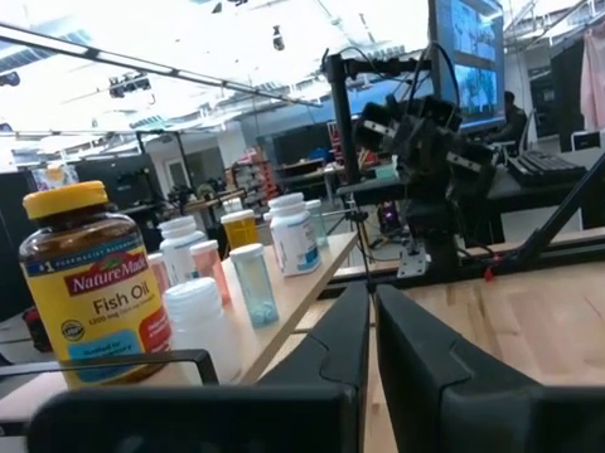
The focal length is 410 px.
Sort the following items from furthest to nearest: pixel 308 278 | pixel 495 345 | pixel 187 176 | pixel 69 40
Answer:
pixel 187 176 → pixel 69 40 → pixel 495 345 → pixel 308 278

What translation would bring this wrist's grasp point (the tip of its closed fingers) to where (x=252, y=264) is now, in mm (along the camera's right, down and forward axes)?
(-56, 9, 205)

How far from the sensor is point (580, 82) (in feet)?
13.018

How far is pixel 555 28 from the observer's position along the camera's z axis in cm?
432.0

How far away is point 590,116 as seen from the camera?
387.5 cm

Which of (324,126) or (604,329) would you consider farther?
(324,126)

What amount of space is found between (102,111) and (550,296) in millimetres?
5419

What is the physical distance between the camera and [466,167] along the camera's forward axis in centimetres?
53.1

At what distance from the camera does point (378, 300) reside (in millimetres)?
94

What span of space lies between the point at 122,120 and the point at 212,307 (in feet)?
17.803

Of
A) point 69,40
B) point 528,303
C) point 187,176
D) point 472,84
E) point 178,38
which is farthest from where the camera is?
point 187,176

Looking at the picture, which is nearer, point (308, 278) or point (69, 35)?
point (308, 278)

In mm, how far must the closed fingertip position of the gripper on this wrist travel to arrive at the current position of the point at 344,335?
36

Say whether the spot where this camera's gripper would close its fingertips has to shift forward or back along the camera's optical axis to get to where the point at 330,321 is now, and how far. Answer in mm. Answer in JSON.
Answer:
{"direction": "back", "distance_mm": 27}

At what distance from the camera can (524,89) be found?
4598 mm

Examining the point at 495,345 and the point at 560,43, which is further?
the point at 560,43

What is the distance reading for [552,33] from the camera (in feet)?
14.236

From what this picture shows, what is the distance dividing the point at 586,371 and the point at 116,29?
4356mm

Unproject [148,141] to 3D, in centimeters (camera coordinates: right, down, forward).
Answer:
(-178.8, -99.0, 491.2)

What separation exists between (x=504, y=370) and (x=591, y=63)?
16.034 feet

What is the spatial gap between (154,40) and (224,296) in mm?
4355

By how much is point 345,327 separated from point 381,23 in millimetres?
5320

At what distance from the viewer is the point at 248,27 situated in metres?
4.814

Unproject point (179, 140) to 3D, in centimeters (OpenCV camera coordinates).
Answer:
(-144.3, -102.1, 496.6)

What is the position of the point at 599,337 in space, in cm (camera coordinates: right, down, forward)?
(33.0, 12.4, 42.4)

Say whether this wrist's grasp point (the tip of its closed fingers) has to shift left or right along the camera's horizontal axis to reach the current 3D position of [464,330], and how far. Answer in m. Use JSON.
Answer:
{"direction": "right", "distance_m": 0.195}

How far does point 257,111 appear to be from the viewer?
201.24 inches
